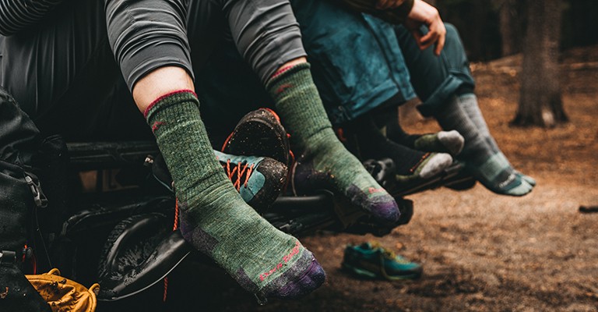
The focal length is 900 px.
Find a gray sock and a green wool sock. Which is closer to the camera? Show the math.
Gray sock: at (481, 153), depth: about 216.2 cm
Green wool sock: at (225, 209), depth: about 148.0 cm
Compare the depths: 148.0 < 216.2
Answer: green wool sock
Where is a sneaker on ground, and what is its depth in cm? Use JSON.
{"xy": [378, 263], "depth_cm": 248.9}
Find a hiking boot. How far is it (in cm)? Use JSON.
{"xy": [242, 177], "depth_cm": 154.9}
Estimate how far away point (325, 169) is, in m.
1.68
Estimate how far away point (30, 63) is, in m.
1.62
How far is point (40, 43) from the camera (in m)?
1.62
